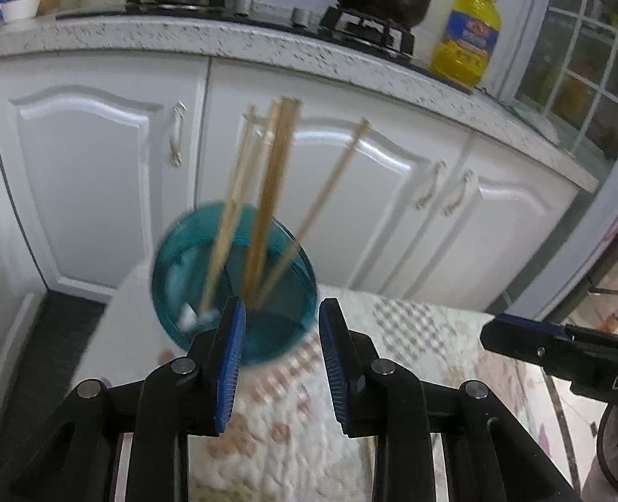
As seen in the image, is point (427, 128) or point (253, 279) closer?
point (253, 279)

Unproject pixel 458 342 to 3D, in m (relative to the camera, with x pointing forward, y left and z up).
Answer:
(0.394, -0.211, -0.128)

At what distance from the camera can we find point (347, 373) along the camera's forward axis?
0.269 ft

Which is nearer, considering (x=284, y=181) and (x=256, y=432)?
(x=256, y=432)

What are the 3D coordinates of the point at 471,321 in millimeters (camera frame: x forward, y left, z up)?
(428, -249, -109)

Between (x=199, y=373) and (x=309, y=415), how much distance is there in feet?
0.786

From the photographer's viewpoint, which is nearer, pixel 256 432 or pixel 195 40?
pixel 256 432

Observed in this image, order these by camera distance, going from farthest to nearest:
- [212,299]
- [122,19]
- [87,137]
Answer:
[87,137] → [122,19] → [212,299]

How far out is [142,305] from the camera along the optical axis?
0.308 m

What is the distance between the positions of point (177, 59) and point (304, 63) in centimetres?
17.6

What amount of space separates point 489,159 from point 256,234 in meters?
0.495

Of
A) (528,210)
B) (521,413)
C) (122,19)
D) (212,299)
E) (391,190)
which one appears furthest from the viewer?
(528,210)

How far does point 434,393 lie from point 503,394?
1.296ft

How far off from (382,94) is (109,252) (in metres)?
0.624

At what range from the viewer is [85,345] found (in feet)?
2.126

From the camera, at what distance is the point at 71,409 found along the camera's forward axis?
0.179 ft

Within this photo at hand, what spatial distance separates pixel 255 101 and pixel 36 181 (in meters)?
0.473

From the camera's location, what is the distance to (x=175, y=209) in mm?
533

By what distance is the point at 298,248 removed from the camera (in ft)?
0.812

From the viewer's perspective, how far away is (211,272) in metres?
0.246

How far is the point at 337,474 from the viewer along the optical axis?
23.9cm

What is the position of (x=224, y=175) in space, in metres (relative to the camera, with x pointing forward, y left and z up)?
(0.498, 0.139, 0.124)

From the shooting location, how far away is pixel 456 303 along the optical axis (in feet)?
2.812
